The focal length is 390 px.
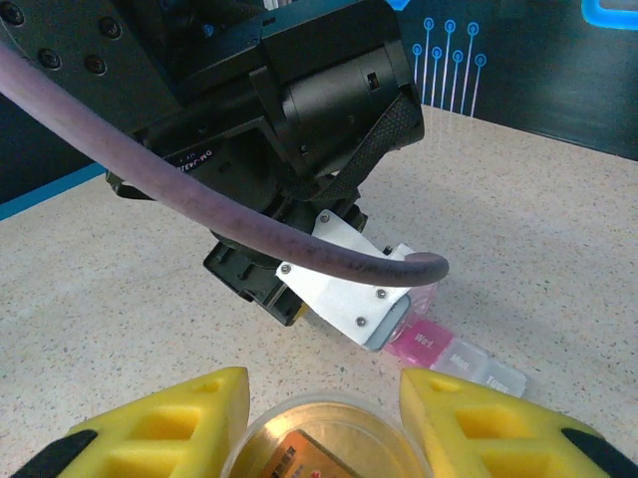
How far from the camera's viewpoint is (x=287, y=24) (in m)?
0.147

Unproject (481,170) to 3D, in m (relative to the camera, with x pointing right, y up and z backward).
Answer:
(0.208, 0.093, -0.500)

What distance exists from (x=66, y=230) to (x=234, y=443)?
54.8cm

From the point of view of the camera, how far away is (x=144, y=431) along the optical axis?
0.070m

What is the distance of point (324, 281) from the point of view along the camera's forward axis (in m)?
0.230

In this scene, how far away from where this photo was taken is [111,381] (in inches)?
13.29

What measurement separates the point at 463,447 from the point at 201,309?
35.9 cm

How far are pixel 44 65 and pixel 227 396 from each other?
12.3 cm

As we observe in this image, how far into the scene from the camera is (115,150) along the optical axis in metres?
0.073

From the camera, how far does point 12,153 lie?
0.595m

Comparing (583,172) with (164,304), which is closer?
(164,304)

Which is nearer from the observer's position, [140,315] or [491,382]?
[491,382]

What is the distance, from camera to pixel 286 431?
0.252 feet

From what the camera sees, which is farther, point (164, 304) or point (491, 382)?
point (164, 304)

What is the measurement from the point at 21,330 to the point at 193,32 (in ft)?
1.269

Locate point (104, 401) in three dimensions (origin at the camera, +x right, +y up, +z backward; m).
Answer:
(-0.182, -0.134, -0.325)

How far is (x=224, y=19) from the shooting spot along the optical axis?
16.5 cm

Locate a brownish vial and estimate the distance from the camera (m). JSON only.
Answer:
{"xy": [309, 443], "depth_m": 0.075}
